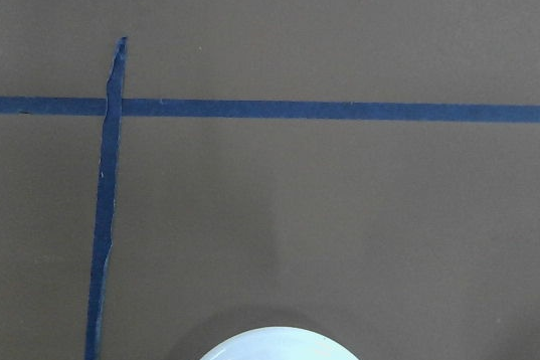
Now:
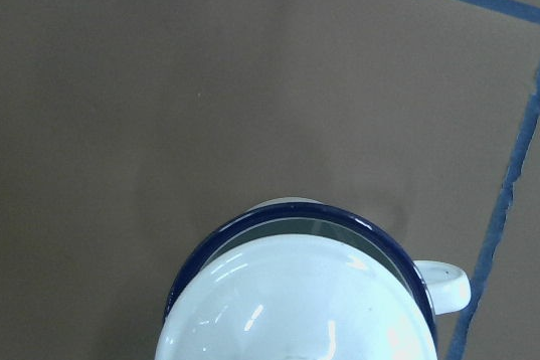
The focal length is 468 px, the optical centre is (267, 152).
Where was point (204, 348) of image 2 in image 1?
out of view
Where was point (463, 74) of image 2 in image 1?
out of view
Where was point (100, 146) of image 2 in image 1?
out of view
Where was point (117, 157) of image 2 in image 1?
out of view
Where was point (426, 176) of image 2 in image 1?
out of view
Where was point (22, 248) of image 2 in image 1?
out of view
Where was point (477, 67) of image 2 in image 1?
out of view
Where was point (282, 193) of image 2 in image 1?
out of view
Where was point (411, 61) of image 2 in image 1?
out of view
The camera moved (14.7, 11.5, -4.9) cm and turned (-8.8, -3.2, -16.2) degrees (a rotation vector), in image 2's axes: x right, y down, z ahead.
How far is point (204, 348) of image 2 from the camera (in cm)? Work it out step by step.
Match in image 1: out of view, so can't triangulate
Estimated depth ~ 15.2 cm
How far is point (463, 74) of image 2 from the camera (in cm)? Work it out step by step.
Match in image 1: out of view, so can't triangulate
Estimated depth ~ 28.2 cm
